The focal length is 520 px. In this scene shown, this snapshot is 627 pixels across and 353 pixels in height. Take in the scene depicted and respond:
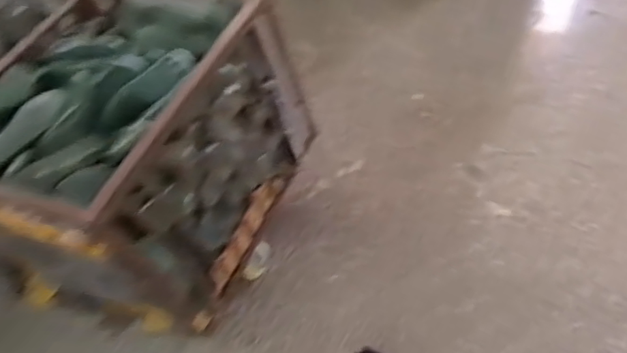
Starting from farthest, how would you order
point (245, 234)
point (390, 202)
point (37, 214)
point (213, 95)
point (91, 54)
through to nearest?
point (390, 202) → point (245, 234) → point (91, 54) → point (213, 95) → point (37, 214)

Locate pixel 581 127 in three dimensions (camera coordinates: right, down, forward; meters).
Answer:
(0.899, -0.157, 1.629)

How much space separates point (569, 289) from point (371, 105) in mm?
893

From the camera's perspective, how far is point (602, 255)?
4.520 ft

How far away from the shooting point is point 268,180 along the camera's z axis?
59.16 inches

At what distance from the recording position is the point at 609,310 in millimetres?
1313

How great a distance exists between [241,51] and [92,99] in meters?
0.323

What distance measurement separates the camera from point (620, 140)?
5.118 feet

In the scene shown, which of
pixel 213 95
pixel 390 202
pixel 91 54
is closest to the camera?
pixel 213 95

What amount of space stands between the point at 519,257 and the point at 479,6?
1.109 metres

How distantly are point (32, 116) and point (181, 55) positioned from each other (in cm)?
31.9

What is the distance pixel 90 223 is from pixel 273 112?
550mm

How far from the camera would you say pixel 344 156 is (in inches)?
71.36

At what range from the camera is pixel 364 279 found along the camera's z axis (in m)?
1.534

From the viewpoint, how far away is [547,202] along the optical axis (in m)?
1.499

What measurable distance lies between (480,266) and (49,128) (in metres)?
1.100

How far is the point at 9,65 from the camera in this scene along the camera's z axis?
132.9cm

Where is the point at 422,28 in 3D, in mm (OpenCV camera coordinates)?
(445, -602, 2056)

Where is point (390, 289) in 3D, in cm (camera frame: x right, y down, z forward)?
(22.1, 31.1, 149.3)

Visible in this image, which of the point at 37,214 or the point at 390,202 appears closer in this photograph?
the point at 37,214

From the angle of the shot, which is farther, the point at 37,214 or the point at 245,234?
the point at 245,234

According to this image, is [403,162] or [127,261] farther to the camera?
[403,162]

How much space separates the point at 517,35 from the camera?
1.942m
